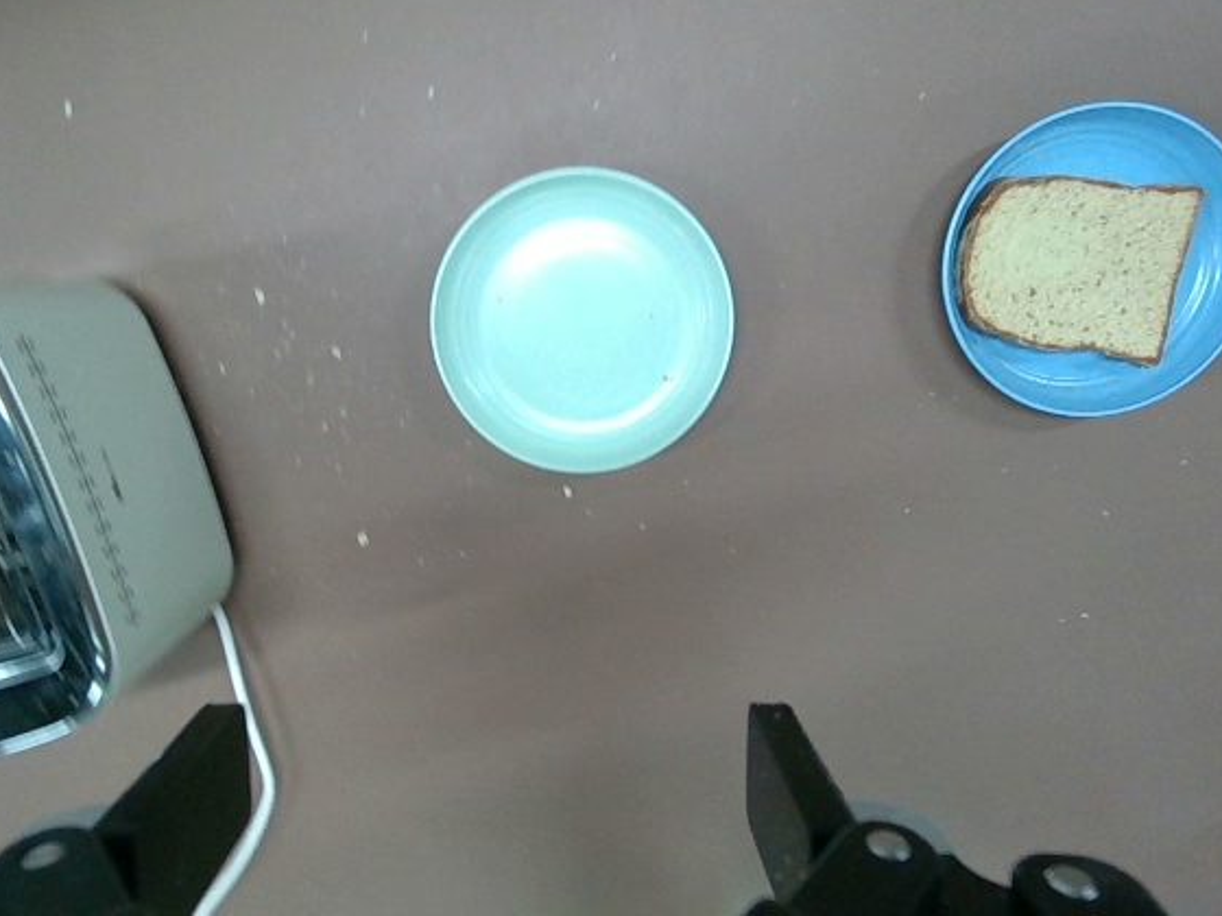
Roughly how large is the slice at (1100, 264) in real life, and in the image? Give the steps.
True span ≈ 13.7 cm
Edge pixels: (964, 242), (1177, 277)
Apparent span = √((1177 - 964)² + (277 - 242)²) = 216 px
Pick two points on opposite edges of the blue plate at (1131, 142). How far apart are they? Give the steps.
True span ≈ 19.9 cm
Edge pixels: (1094, 105), (1094, 415)
Apparent span = 415 - 105 = 310 px
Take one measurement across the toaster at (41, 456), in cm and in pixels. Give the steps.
True span ≈ 25.3 cm
Edge pixels: (41, 284), (41, 742)
Apparent span = 742 - 284 = 458 px
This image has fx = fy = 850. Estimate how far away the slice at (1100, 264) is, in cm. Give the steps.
Distance from the camera = focal length · true span / apparent span = 850 · 13.7 / 216 = 53.9 cm
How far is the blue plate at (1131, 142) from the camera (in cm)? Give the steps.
Distance from the camera = focal length · true span / apparent span = 850 · 19.9 / 310 = 54.6 cm
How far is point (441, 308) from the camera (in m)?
0.559
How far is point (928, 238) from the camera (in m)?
0.558
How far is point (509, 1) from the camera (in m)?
0.545
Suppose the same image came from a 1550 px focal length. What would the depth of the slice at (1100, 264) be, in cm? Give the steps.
Distance from the camera = focal length · true span / apparent span = 1550 · 13.7 / 216 = 98.3 cm
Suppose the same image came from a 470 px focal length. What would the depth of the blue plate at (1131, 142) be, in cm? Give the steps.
Distance from the camera = focal length · true span / apparent span = 470 · 19.9 / 310 = 30.2 cm
